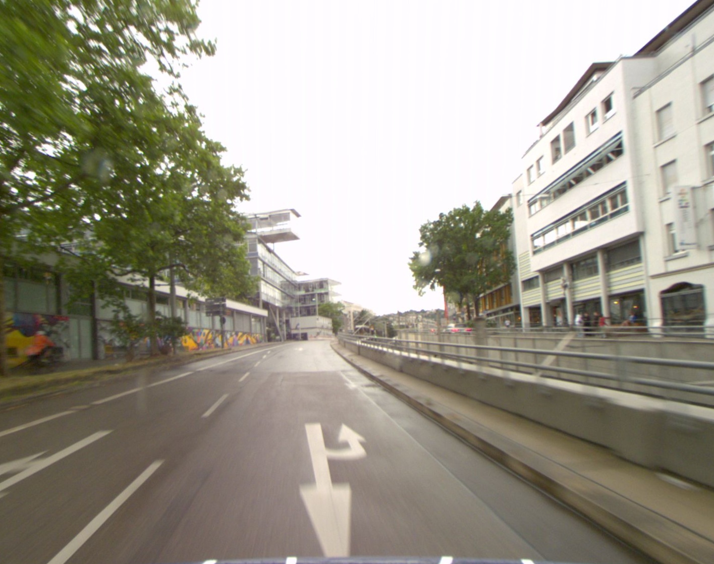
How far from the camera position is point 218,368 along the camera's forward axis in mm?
20068

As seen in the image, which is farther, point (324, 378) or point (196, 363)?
point (196, 363)

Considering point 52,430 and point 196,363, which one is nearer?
point 52,430

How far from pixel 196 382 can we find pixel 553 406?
11.8 metres

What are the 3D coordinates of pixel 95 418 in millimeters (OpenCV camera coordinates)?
(-5497, 2839, 8676)

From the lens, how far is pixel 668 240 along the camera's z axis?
30528 millimetres

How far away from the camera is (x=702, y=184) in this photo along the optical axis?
2824 centimetres

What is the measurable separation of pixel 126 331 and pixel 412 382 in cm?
1445

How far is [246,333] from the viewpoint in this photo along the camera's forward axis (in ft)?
178

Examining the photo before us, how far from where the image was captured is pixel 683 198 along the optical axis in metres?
28.4

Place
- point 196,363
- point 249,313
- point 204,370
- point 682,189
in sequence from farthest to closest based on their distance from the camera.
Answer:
1. point 249,313
2. point 682,189
3. point 196,363
4. point 204,370

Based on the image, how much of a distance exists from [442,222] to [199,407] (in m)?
60.4

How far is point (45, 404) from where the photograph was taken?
10.5 metres

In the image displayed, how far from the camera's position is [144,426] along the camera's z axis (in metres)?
7.86

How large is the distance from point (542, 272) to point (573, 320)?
6.76 metres

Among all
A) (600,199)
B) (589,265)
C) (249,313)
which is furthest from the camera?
(249,313)

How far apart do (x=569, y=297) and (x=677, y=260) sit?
12.2 meters

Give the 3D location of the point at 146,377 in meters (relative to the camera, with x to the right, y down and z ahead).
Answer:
(-8.33, 3.73, 16.75)

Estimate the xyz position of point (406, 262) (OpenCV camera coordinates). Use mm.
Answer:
(7783, -3045, 81198)

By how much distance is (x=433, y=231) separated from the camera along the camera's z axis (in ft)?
216

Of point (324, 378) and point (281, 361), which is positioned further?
point (281, 361)

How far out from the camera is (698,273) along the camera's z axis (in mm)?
28424

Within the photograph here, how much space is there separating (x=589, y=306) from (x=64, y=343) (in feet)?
139
